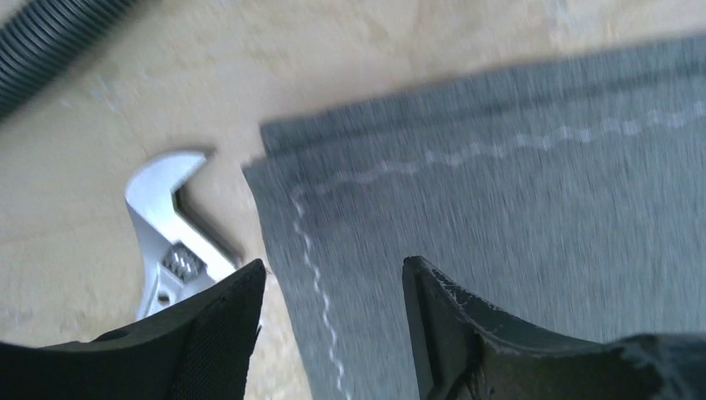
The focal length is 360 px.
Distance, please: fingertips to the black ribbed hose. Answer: Measured at the fingertips, my distance to the black ribbed hose is 15.0 centimeters.
